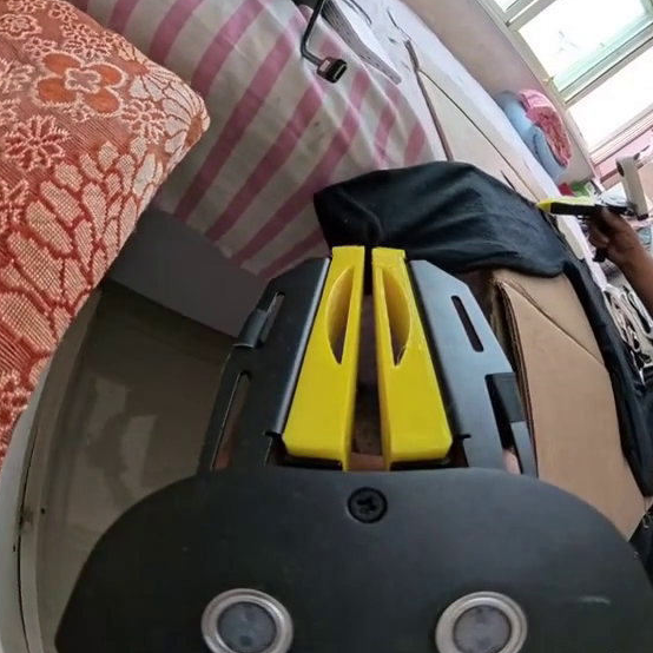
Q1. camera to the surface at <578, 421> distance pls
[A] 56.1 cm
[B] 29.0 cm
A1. [B] 29.0 cm

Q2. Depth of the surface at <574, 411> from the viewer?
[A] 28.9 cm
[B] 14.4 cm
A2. [A] 28.9 cm

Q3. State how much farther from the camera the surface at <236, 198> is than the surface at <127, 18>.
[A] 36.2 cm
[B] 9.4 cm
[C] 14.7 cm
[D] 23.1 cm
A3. [C] 14.7 cm

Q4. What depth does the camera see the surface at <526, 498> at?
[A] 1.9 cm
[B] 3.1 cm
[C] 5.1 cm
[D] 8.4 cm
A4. [C] 5.1 cm

